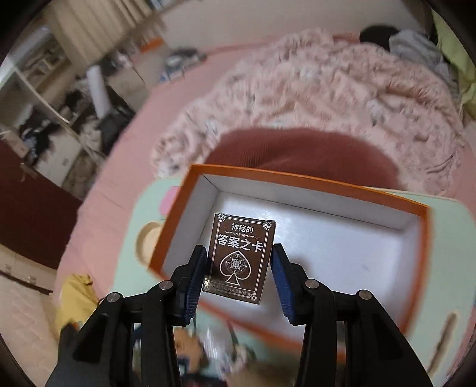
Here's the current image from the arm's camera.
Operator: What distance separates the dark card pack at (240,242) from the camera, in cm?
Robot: Seen from the camera, the dark card pack at (240,242) lies at a depth of 11.8cm.
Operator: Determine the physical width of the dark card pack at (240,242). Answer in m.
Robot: The dark card pack at (240,242) measures 0.040m across.
